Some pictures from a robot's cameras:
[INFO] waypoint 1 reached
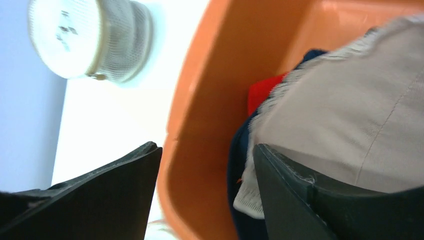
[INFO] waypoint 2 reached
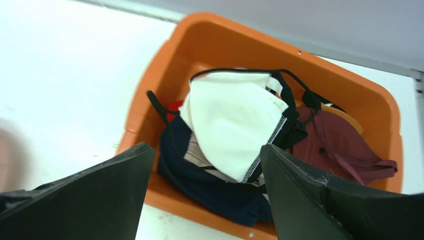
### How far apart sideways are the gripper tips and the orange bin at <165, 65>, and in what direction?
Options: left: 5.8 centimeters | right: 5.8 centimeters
left: 5.8 centimeters

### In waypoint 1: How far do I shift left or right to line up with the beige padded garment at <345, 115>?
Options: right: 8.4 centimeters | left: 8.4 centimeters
right: 8.4 centimeters

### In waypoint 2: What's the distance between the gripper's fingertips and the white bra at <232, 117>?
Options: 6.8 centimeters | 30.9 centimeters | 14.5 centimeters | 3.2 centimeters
14.5 centimeters

